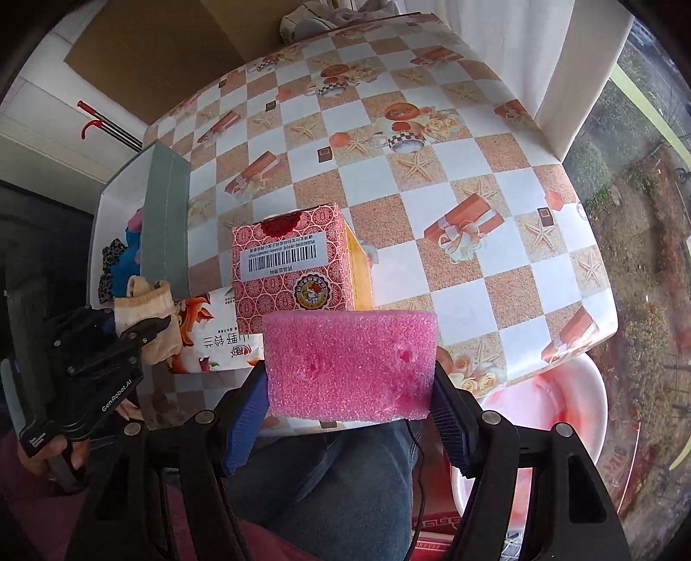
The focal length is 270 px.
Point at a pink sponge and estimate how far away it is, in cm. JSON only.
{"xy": [332, 365], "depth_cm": 10.6}
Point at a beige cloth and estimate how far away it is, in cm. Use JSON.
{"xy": [145, 300], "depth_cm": 17.1}
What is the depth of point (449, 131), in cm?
30.5
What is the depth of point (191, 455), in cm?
5.4
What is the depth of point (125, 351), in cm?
14.1
